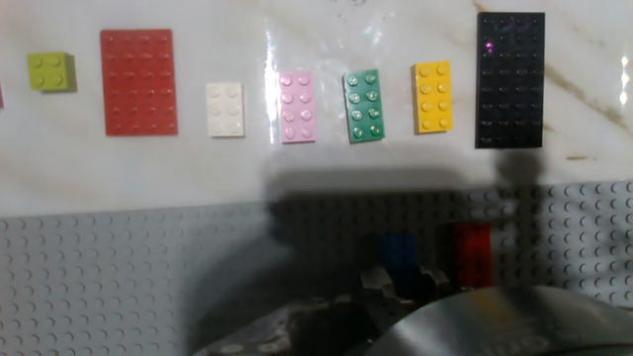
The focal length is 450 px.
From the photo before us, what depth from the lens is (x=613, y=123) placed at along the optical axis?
0.222 meters

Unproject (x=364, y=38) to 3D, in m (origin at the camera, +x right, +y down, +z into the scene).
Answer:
(0.020, -0.068, 0.212)

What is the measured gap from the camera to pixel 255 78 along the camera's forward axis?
21.0 centimetres

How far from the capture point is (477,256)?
0.214 metres

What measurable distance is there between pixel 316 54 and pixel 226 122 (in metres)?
0.053

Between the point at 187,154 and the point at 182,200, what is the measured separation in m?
0.022

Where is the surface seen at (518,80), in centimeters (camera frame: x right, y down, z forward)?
(9.4, -4.8, 21.5)

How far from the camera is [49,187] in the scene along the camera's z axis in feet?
0.683

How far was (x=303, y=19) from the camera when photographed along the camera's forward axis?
21.0 cm

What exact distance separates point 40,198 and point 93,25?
83 millimetres

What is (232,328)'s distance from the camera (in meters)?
0.218

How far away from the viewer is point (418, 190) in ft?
0.718

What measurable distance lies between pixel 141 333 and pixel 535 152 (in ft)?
0.690

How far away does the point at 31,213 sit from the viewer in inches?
8.22

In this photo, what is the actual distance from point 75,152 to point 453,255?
185 millimetres

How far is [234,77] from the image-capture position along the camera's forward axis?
8.26 inches

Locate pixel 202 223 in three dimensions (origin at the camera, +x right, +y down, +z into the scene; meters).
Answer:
(-0.058, 0.020, 0.213)

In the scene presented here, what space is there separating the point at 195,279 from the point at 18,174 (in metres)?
0.094
